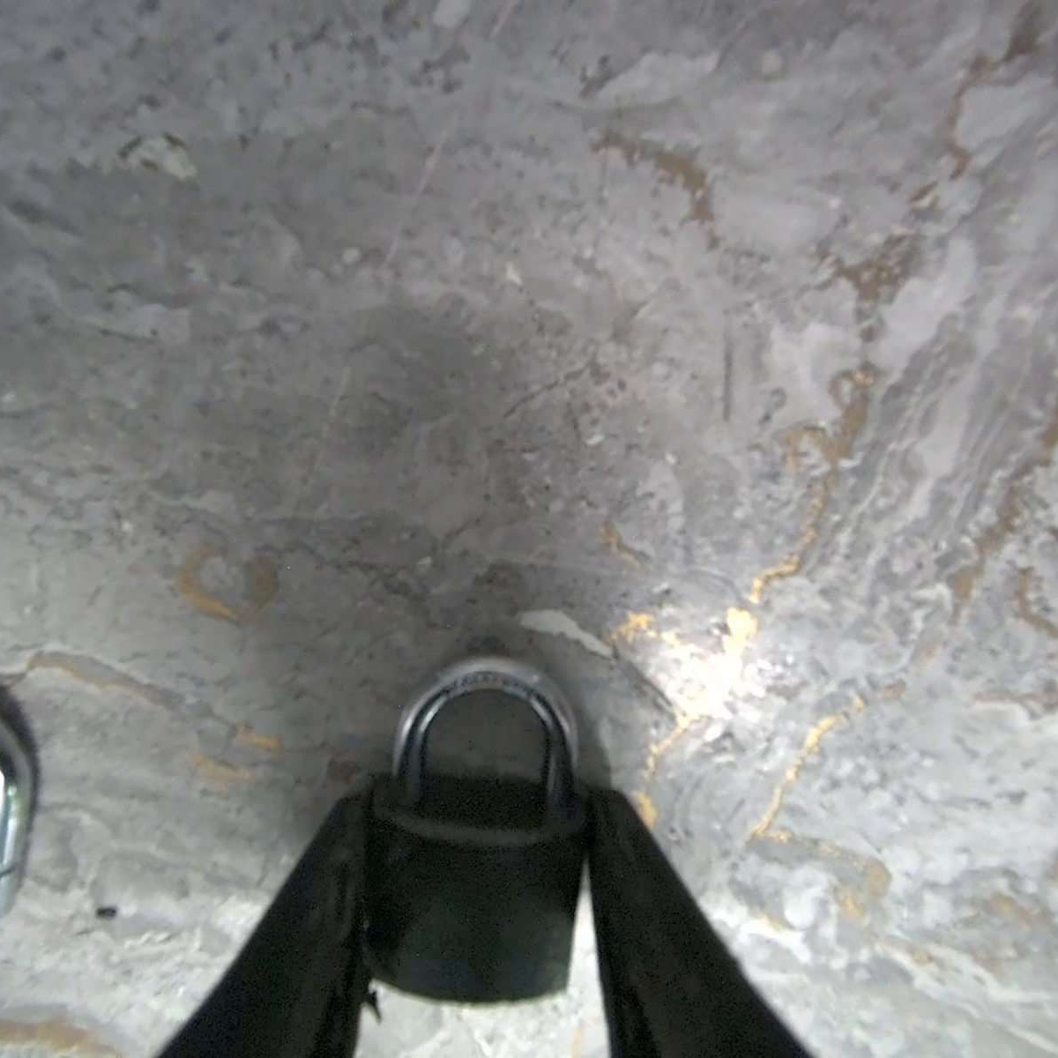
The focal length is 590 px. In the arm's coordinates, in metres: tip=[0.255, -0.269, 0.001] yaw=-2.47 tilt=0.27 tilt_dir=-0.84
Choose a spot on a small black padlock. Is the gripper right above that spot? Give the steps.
Small black padlock: pixel (480, 897)
Spot straight below the gripper: (476, 837)
Offset right in the image ≈ 0.001 m
Offset up in the image ≈ 0.002 m
Image right, in the arm's axes = (cos(yaw), sin(yaw)) = (cos(-2.47), sin(-2.47)) = (-0.783, -0.622)
Image up, in the arm's axes = (-sin(yaw), cos(yaw)) = (0.622, -0.783)
Move = offset right × image right + offset up × image up = 0.001 × (-0.783, -0.622) + 0.002 × (0.622, -0.783) = (0.000, -0.002) m
New position = tip + move = (0.255, -0.269) + (0.000, -0.002) = (0.255, -0.271) m
Distance to move = √(0.000² + (-0.002)²) = 0.002 m
Lined up (within 0.02 m)? 0.002 < 0.02, so yes
